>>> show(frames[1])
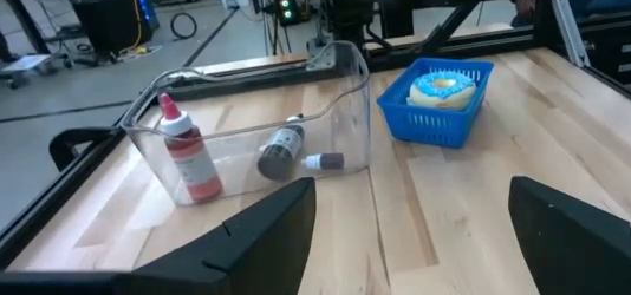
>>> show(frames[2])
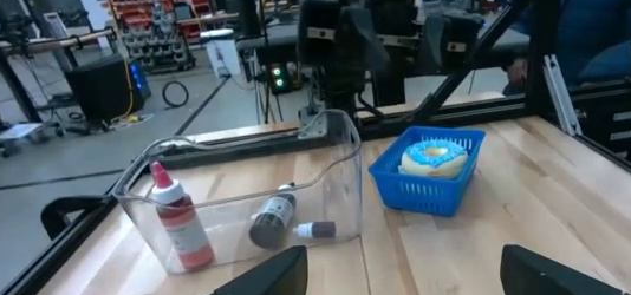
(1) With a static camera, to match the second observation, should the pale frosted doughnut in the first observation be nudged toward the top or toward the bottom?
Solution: Toward the bottom
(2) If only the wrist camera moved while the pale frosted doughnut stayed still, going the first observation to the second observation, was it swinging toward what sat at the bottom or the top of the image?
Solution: The top
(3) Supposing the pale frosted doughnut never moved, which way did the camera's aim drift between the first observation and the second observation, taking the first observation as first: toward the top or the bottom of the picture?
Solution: The top
